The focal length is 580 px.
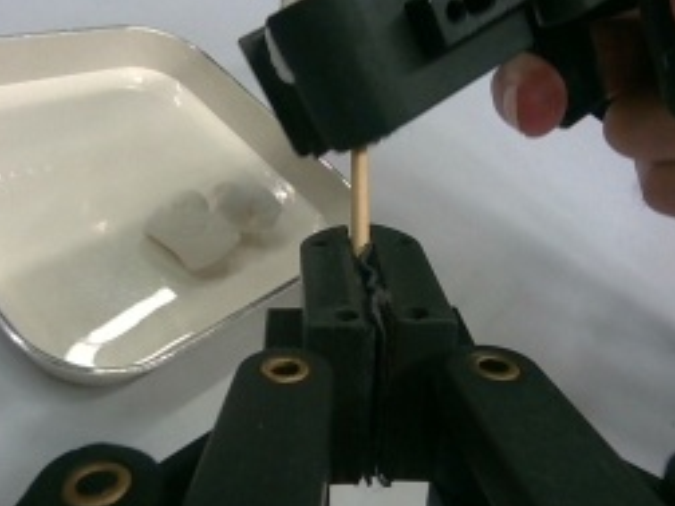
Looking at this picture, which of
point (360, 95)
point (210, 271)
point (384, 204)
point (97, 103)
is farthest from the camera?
point (384, 204)

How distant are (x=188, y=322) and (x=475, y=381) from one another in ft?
0.452

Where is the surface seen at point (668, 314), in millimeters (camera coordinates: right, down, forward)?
(183, 34, 334)

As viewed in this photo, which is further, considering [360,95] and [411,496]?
[411,496]

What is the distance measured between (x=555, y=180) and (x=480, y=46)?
313mm

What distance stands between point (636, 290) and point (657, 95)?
217 mm

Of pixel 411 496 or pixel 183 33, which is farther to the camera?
pixel 183 33

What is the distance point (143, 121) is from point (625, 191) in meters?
0.340

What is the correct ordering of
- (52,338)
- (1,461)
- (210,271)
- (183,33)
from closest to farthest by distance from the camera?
(1,461) → (52,338) → (210,271) → (183,33)

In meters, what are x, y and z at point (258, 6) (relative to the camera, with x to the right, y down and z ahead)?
(-0.052, -0.161, 0.379)

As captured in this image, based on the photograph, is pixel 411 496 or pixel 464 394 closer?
pixel 464 394

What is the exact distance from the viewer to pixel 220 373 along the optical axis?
0.185m

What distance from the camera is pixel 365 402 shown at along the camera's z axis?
0.260 feet

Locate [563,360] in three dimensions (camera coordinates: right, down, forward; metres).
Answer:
(0.101, 0.048, 0.266)

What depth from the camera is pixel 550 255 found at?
1.062 ft

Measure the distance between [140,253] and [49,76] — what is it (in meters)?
0.101

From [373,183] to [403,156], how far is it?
0.040m

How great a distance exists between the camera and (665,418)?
270 mm

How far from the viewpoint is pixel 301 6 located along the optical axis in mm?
87

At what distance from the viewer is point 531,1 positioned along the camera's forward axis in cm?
10.1

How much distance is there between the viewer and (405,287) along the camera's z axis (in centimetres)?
8.7

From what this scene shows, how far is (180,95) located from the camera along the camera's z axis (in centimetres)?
27.4

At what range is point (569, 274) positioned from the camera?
31.8cm
